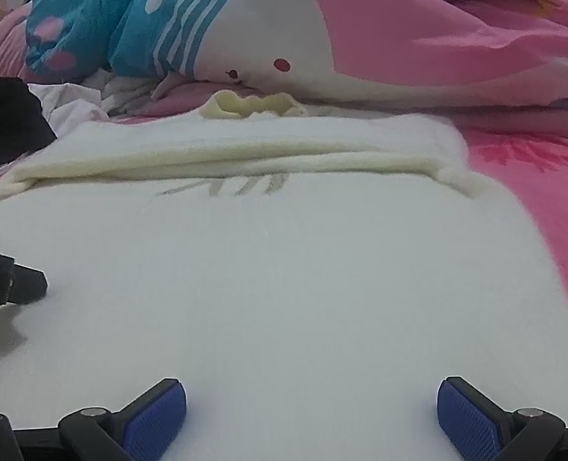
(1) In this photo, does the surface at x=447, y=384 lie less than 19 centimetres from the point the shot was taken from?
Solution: Yes.
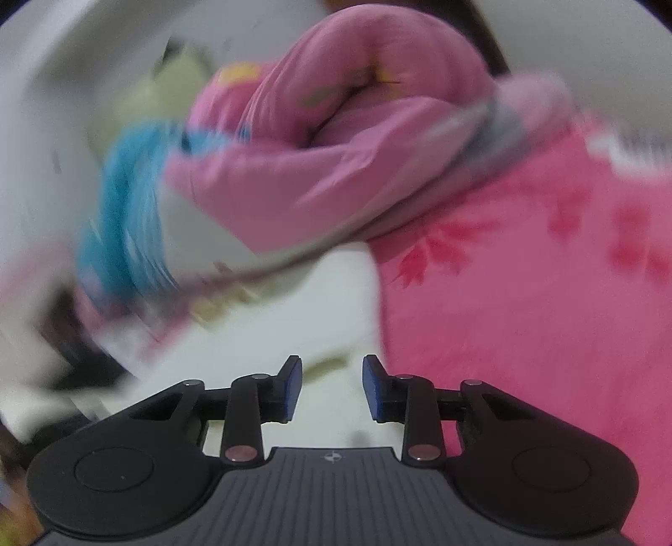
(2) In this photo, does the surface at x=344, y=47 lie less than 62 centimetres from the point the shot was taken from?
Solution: Yes.
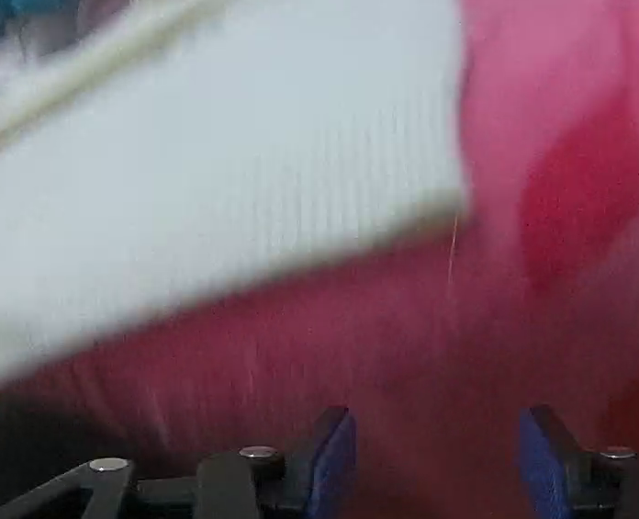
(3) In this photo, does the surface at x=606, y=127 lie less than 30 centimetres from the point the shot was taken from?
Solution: Yes.
